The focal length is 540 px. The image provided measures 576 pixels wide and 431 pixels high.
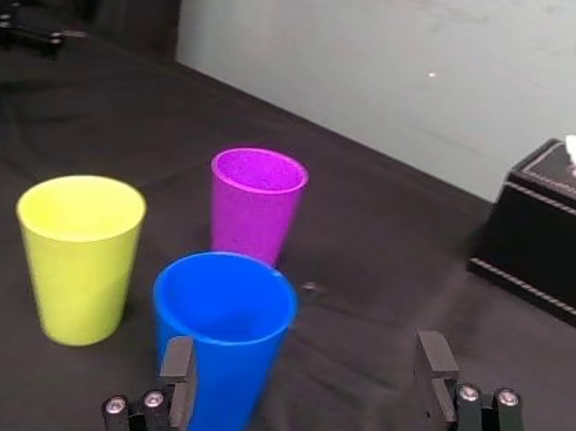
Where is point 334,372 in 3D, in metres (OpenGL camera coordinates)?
(0.028, -0.094, -0.335)

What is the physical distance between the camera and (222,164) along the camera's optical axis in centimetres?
37.6

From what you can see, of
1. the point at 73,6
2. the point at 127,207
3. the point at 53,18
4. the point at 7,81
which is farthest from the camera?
the point at 73,6

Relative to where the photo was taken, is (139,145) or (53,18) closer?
(139,145)

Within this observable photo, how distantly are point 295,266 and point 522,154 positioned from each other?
517mm

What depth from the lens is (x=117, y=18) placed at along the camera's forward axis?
98.2 cm

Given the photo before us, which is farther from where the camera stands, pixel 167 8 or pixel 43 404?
pixel 167 8

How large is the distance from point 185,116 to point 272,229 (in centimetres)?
31.4

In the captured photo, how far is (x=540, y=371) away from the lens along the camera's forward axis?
373 millimetres

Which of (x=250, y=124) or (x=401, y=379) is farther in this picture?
(x=250, y=124)

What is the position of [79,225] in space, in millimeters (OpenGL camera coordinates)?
(-123, -6, -316)

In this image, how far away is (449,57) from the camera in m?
0.811

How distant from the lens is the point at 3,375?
0.932ft

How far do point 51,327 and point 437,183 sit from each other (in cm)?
42.6

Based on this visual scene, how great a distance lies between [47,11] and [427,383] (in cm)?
94.2

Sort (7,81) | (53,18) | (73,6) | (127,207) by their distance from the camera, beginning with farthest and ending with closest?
(73,6) → (53,18) → (7,81) → (127,207)

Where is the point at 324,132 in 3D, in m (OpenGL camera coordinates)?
(0.044, 0.101, -0.657)

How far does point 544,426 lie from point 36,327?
0.305 meters

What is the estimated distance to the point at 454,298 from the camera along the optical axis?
0.423 metres

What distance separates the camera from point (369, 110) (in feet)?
3.022

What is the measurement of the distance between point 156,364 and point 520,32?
0.676 m

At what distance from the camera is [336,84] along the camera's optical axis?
3.103ft

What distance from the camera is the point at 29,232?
26.4 cm
